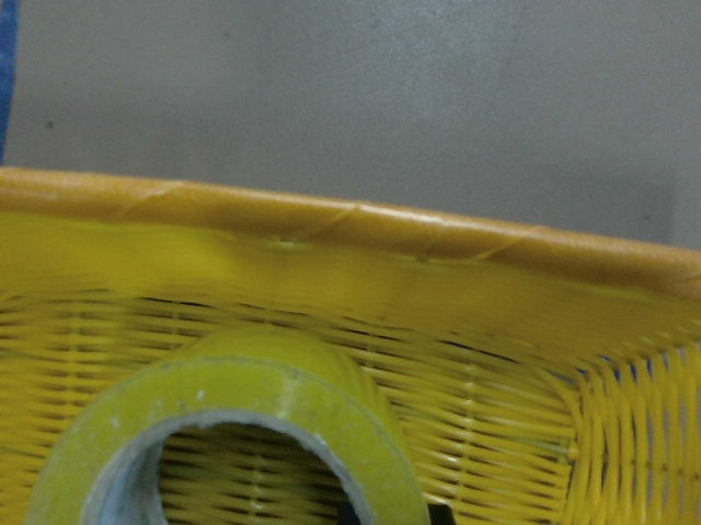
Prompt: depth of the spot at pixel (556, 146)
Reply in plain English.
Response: Maybe 19.2cm.

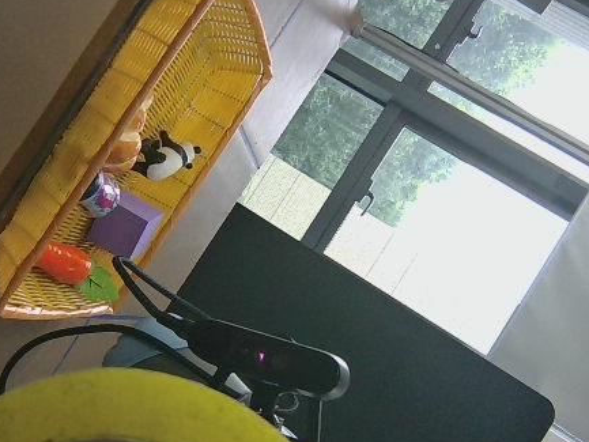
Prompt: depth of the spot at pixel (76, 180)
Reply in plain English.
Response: Maybe 58.1cm.

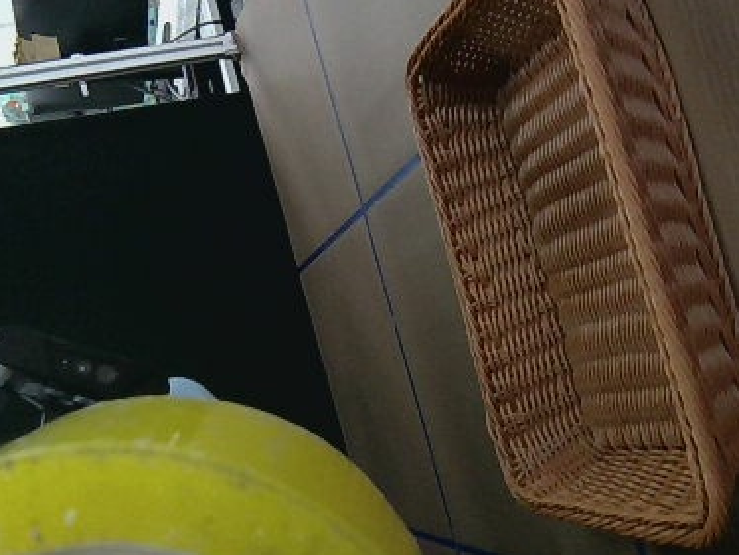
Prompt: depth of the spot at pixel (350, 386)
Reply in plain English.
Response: Maybe 131.4cm.

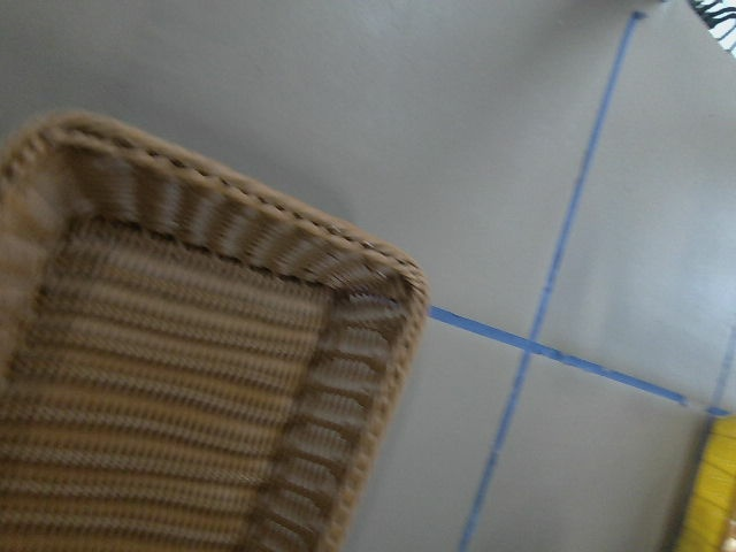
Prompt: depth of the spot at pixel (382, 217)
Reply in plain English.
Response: Maybe 40.0cm.

